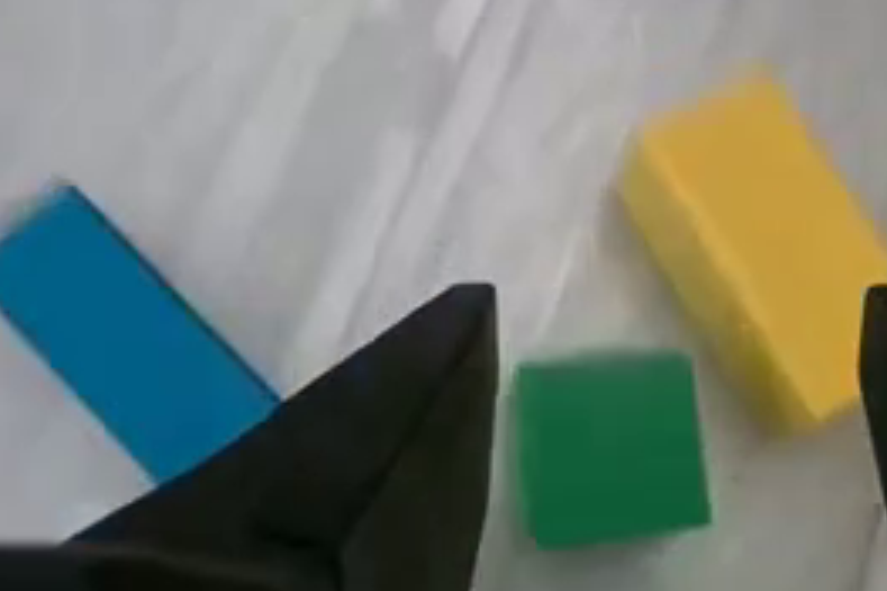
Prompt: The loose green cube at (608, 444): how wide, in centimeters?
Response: approx. 3.1 centimeters

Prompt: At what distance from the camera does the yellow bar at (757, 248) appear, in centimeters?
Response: approx. 19.5 centimeters

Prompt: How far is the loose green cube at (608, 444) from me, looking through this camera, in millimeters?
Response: approx. 181 millimeters

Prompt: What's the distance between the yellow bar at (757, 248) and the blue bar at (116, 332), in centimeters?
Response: approx. 11.5 centimeters

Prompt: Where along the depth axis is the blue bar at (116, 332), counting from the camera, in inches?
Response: approx. 7.6 inches

